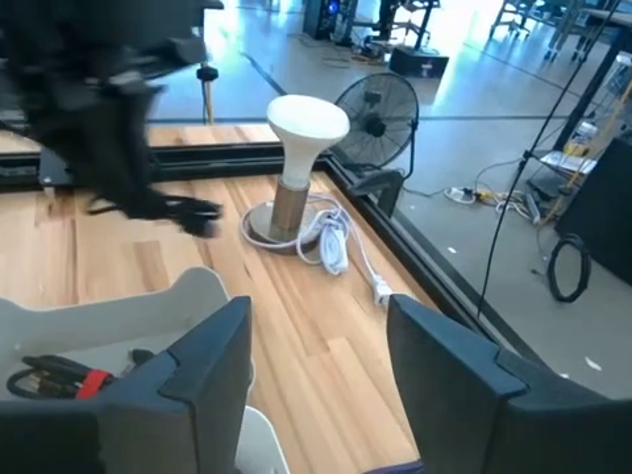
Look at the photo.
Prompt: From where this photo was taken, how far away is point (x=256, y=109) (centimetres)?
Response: Somewhere near 306.0 cm.

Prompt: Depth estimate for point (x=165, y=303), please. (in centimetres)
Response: Close to 37.9 cm.

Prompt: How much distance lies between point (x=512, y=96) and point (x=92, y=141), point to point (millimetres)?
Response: Somewhere around 4883 mm.

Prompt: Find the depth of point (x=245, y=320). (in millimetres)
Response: Looks like 88 mm.

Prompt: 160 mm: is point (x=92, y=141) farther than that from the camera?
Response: yes

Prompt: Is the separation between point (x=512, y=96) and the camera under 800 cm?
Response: yes

